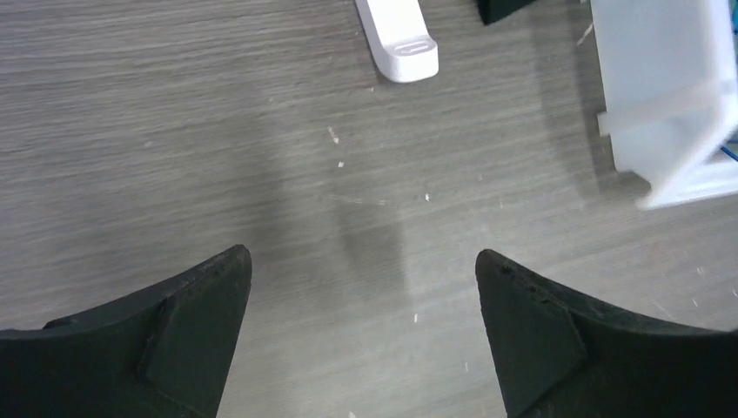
Tell me how far into the scene the white bin seen at x=665, y=38 sits, measured from the camera.
Approx. 0.197 m.
Relative to the hand, does the white bin seen at x=665, y=38 fall on the left or right?
Right.
